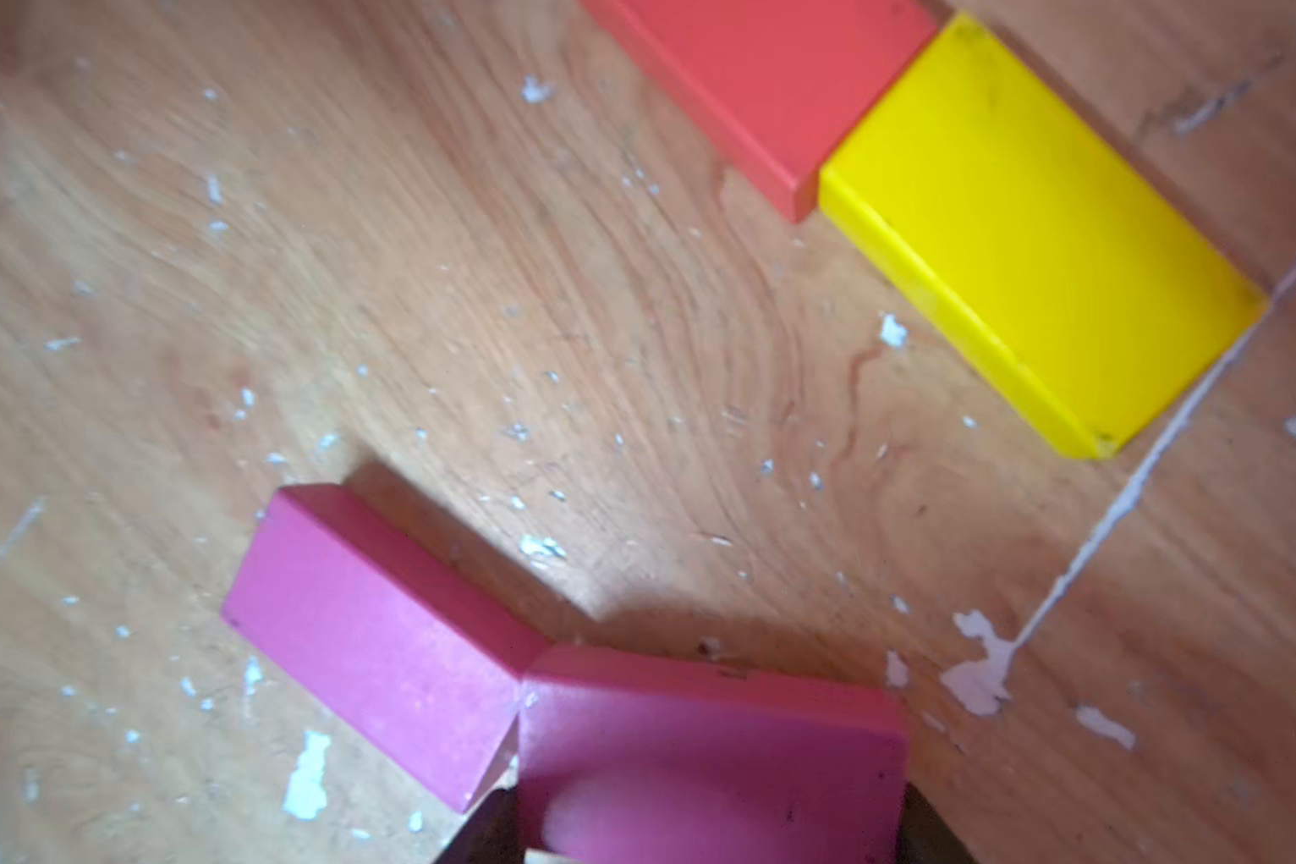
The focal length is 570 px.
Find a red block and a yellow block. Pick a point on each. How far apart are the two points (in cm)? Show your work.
Red block: pixel (773, 70), depth: about 8.9 cm
Yellow block: pixel (1010, 222), depth: about 8.4 cm
Offset across the image: about 4.2 cm
Depth offset = 8.9 - 8.4 = 0.5 cm
Straight-line distance = sqrt(offset across the image^2 + depth offset^2) = sqrt(4.2^2 + 0.5^2) = 4.2 cm
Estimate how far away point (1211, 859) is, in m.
0.10
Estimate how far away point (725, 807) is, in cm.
8.5
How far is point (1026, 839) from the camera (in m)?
0.10
